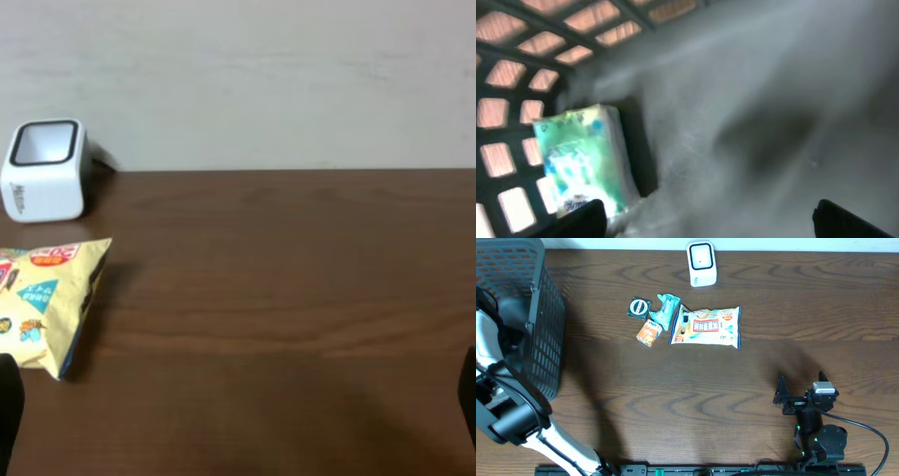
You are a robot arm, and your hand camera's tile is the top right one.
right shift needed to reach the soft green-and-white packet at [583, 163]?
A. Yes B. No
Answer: B
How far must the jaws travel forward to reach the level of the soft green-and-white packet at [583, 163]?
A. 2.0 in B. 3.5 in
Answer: A
